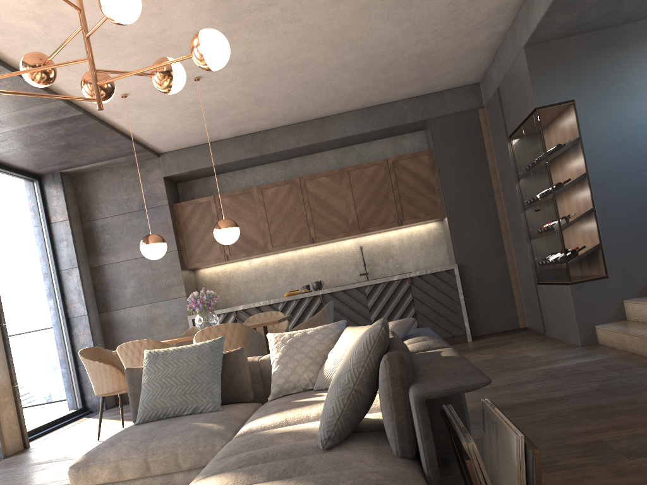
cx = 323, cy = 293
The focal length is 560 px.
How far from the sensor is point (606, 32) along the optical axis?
4.96 meters

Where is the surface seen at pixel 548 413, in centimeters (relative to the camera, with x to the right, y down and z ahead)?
(129, 69, 320)

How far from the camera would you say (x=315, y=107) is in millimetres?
6506

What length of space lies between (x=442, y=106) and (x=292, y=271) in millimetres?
2806

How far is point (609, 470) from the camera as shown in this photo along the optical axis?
2259mm

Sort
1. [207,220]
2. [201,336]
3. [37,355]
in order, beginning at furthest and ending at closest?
[207,220] → [37,355] → [201,336]

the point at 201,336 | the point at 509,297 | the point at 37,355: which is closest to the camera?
the point at 201,336

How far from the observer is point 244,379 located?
134 inches

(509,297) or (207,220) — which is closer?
(509,297)

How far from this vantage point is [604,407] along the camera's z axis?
311cm

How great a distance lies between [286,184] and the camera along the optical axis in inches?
280

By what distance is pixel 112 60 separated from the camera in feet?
14.6

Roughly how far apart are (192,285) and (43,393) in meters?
2.20

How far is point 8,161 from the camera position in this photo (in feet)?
20.2

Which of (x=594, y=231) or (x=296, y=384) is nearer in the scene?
(x=296, y=384)

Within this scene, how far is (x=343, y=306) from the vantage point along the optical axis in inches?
270

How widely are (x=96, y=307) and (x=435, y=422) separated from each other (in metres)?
5.81

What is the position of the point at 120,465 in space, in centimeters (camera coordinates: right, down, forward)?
(-99, 83, 271)

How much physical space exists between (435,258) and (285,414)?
16.2 ft

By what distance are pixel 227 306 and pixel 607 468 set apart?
19.2 ft

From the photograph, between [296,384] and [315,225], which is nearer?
[296,384]

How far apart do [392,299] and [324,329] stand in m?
3.49

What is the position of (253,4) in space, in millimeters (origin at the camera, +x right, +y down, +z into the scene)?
(-502, -2082, 4011)
